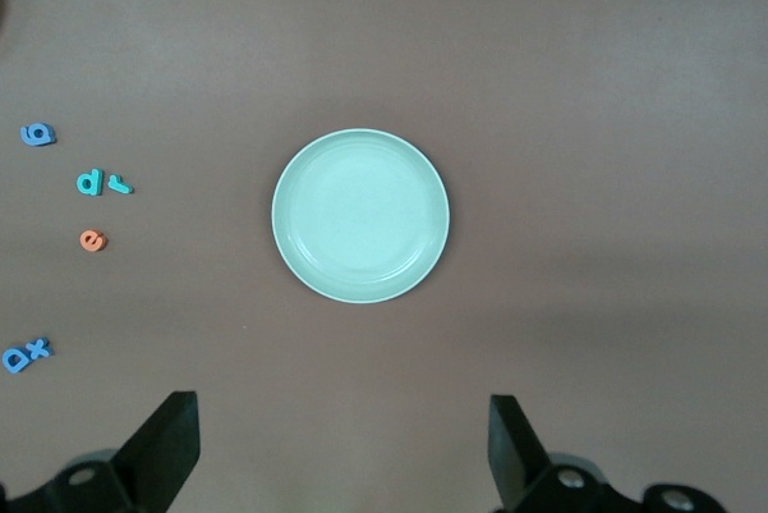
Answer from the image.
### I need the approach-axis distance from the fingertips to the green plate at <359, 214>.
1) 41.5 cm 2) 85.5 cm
1)

